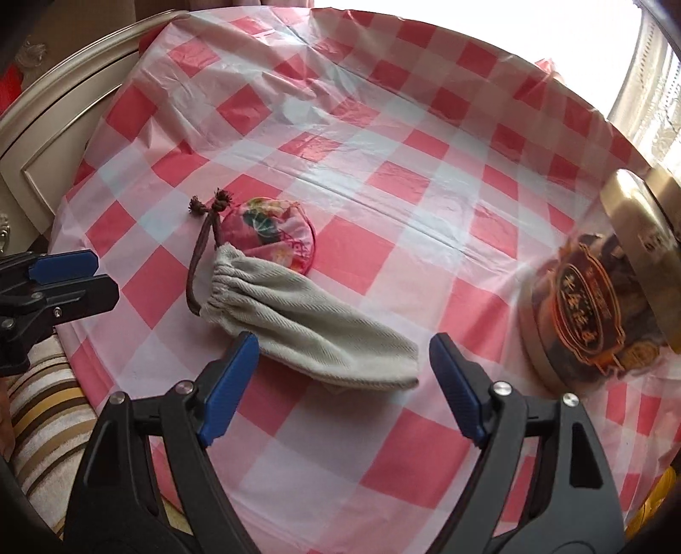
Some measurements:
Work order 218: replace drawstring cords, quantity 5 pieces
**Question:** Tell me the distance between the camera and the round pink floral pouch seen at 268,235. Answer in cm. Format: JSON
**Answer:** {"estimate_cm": 17.2}

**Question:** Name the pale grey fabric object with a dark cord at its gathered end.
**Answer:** It is a drawstring pouch.

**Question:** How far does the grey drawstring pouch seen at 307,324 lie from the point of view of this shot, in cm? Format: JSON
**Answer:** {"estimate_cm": 14.5}

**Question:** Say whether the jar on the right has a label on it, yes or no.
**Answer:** Yes, it does.

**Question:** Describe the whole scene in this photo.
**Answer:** A table covered with a shiny red and white checked tablecloth holds a pale grey drawstring pouch, a round pink floral item and a clear jar with a gold-coloured lid. Black gripper jaws with blue pads reach in from the bottom and left edges. Bright light comes in at the top right, beside a lacy curtain.

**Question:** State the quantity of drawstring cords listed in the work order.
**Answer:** The work order lists 5 pieces.

